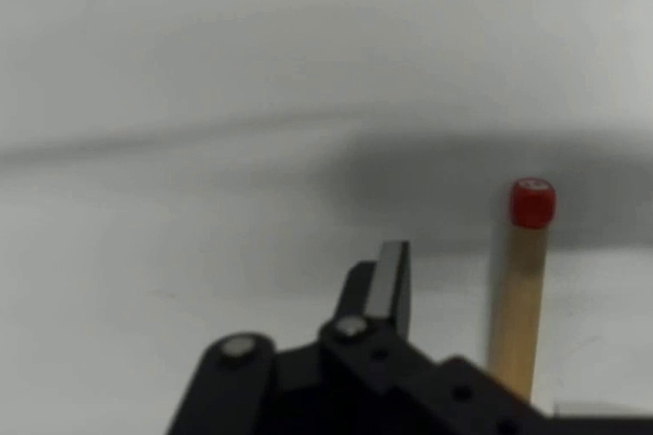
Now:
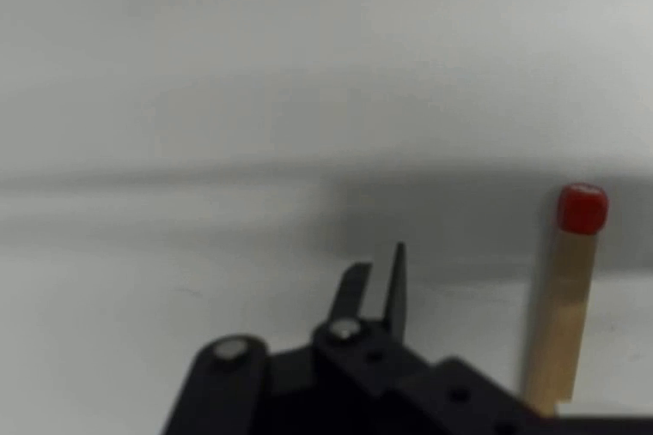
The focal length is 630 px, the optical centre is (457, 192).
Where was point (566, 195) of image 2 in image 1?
[516, 191]
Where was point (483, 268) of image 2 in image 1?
[439, 262]
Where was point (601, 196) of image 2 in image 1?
[549, 192]
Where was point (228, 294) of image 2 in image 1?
[194, 294]
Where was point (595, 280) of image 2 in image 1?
[548, 272]
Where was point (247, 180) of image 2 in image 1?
[203, 185]
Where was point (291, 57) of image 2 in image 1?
[235, 63]
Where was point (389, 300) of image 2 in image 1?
on the gripper
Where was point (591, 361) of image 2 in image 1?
[551, 348]
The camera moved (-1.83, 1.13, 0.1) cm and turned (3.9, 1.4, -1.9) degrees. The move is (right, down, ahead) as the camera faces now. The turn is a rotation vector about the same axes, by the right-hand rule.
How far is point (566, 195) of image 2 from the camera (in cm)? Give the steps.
Match in image 1: (516, 191)
Lens distortion: small
Without the rotation = (516, 191) rotated by (-3.9, -1.4, 1.9) degrees = (500, 236)
Parallax in x = 500 - 566 = -66 px
Pixels from centre = 500 - 457 = 43 px
Depth = (focal length · move right - pixels from centre · move ahead) / parallax = (630 · (-1.83) - 43 · 0.1) / (-66) = (-1152.9 - 4.3) / (-66) = -1157.2 / (-66) = 17.5 cm
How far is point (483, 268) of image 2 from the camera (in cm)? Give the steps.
Match in image 1: (439, 262)
Lens distortion: small
Without the rotation = (439, 262) rotated by (-3.9, -1.4, 1.9) degrees = (420, 305)
Parallax in x = 420 - 483 = -63 px
Pixels from centre = 420 - 457 = -37 px
Depth = (focal length · move right - pixels from centre · move ahead) / parallax = (630 · (-1.83) - (-37) · 0.1) / (-63) = (-1152.9 - (-3.7)) / (-63) = -1149.2 / (-63) = 18.2 cm
